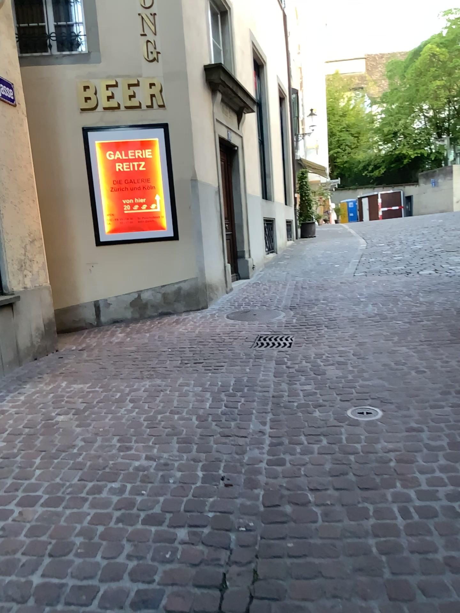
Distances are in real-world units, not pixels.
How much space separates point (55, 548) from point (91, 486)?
1.43 feet

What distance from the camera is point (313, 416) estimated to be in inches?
121

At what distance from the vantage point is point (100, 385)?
382 cm

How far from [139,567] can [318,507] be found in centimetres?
77

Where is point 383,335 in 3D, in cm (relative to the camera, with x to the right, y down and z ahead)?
(139, 32, 459)

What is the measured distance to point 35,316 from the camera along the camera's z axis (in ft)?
15.7

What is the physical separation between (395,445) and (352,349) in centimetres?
176

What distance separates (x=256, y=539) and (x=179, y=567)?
1.06ft

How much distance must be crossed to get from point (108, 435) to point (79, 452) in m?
0.23

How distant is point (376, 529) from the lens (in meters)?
1.96

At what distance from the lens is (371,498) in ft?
7.11

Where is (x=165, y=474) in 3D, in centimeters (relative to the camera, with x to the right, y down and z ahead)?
(-31, 85, 247)

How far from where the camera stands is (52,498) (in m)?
2.28

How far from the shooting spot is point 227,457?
8.66ft

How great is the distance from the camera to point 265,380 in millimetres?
3826

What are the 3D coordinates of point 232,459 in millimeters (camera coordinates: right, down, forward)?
(18, 820, 2611)

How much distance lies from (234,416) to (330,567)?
143cm

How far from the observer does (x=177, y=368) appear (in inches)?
167
